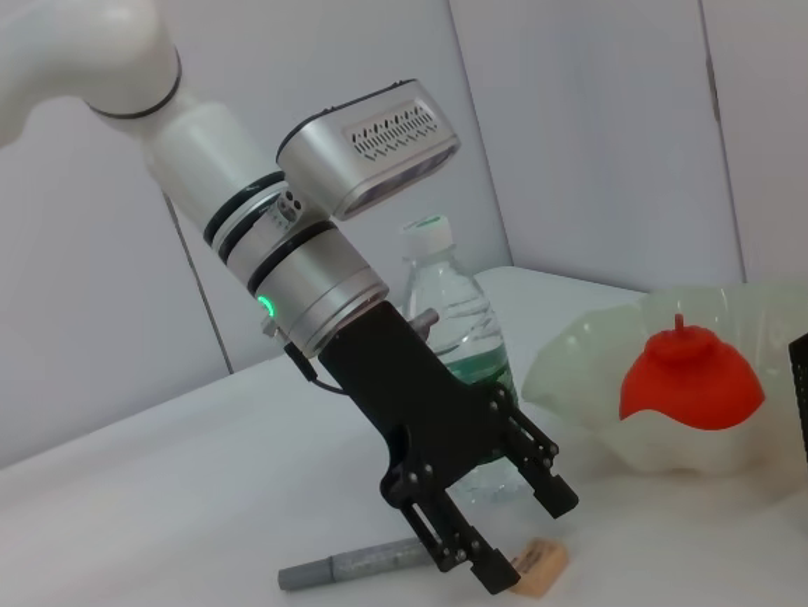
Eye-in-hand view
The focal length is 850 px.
1. Based on this photo, what's the distance between the small beige eraser seen at (542, 561) and the bottle seen at (465, 338) (cm)?
The distance is about 13.3 centimetres.
2. Tell me the width of the small beige eraser in the real world. (Unit: cm)
2.2 centimetres wide.
3. What does the small beige eraser measure lengthwise (cm)?
I'd say 3.5 centimetres.
